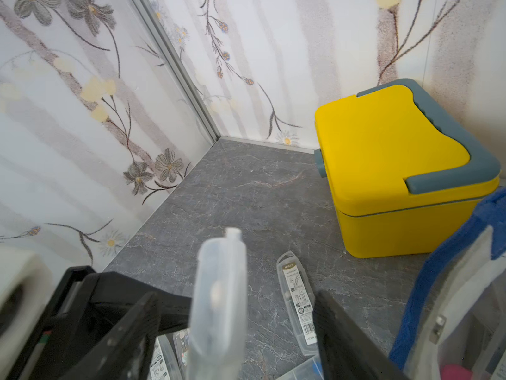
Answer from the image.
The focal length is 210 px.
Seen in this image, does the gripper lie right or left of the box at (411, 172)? left
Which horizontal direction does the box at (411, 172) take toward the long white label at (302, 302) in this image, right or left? left
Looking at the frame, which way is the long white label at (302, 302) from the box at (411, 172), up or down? down
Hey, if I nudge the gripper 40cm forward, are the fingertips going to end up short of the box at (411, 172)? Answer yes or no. No.
